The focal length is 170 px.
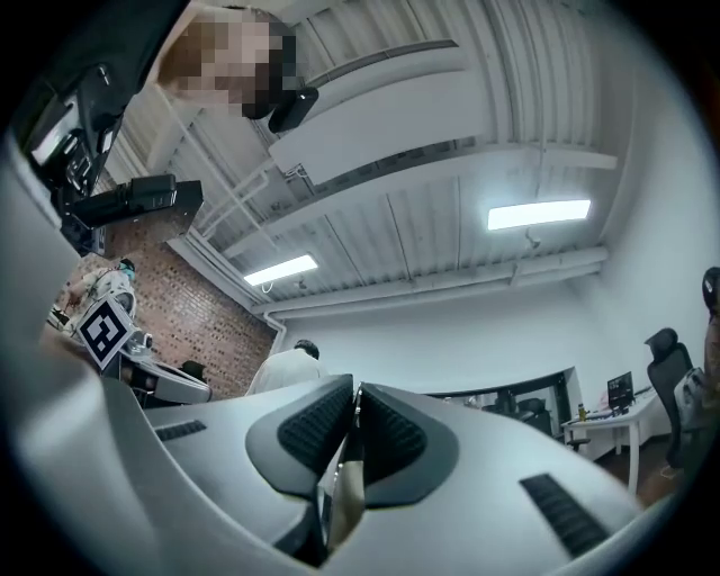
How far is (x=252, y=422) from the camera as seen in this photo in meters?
0.053

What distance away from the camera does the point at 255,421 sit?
54mm
